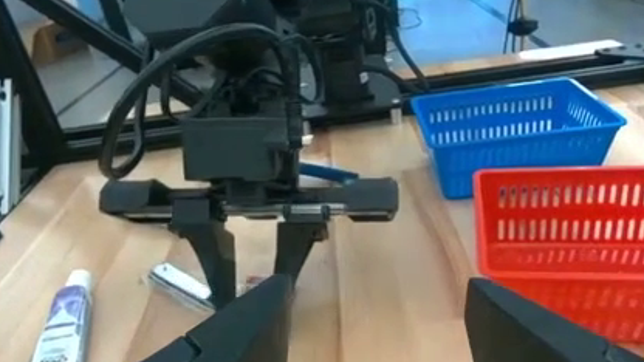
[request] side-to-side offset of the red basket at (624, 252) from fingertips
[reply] 178mm right
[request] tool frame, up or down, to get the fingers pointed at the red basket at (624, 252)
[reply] down
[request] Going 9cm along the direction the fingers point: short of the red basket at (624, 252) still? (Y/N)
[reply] Y
